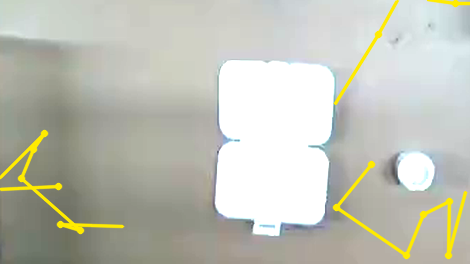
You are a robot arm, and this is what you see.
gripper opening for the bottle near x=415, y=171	3.8 centimetres
